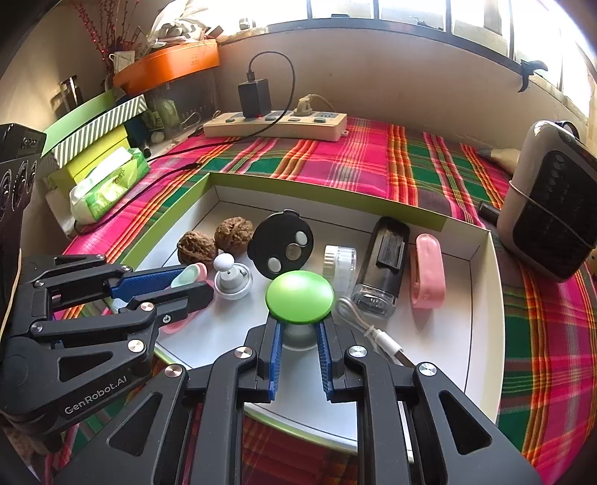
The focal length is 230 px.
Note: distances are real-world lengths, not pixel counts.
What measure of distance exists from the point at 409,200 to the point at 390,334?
0.453 feet

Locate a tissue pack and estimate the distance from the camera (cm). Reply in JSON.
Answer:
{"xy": [108, 183], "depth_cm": 23.1}

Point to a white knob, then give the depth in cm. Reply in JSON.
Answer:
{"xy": [231, 278], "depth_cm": 13.2}

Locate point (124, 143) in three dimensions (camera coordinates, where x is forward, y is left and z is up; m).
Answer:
(0.322, 0.340, 0.210)

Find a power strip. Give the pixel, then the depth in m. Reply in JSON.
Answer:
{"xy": [277, 128], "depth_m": 0.315}

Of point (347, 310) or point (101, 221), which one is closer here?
point (347, 310)

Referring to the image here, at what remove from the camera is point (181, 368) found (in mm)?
66

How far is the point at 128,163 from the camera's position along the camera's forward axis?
0.252 meters

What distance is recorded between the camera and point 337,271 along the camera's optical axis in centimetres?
12.4

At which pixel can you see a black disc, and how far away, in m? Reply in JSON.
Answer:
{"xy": [285, 248], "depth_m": 0.145}

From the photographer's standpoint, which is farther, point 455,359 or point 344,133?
point 344,133

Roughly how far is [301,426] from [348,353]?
56 mm

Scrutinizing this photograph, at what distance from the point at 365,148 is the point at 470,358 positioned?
0.275 meters

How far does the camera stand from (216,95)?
1.493ft

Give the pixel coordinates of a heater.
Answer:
(552, 209)

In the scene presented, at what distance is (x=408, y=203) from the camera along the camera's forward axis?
0.199 meters

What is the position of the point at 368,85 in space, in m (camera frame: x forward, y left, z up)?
(0.345, -0.138, 0.317)

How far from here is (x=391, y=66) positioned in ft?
0.970

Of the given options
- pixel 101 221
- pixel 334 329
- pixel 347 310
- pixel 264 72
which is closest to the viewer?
pixel 334 329

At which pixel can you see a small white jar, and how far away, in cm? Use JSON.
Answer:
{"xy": [339, 265], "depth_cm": 12.5}

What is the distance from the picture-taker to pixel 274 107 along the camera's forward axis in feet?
1.474

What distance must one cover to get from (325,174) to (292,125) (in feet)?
0.419

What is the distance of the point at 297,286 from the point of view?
110mm
